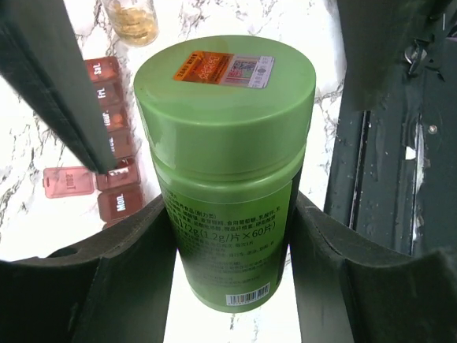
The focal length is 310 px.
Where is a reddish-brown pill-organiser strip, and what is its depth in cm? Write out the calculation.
Position in the image: (62, 181)
Edges: (67, 167), (69, 195)
Apparent size = sqrt((69 - 67)**2 + (195 - 167)**2) = 28 px
Real size ~ 2.6 cm
Distance from the camera = focal length * real size / apparent size = 310 * 2.6 / 28 = 28.8 cm
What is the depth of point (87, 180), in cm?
28.3
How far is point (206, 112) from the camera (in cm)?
7.0
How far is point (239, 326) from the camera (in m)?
0.281
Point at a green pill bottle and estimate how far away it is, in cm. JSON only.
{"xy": [225, 102], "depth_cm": 7.3}
